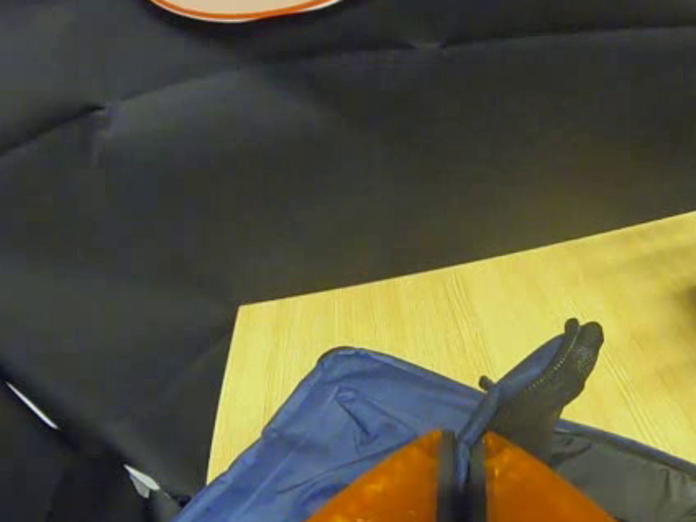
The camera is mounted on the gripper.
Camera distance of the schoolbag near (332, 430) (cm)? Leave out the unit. 40.9
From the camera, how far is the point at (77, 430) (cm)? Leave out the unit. 63.4
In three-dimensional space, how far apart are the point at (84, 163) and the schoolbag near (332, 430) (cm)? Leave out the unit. 41.5
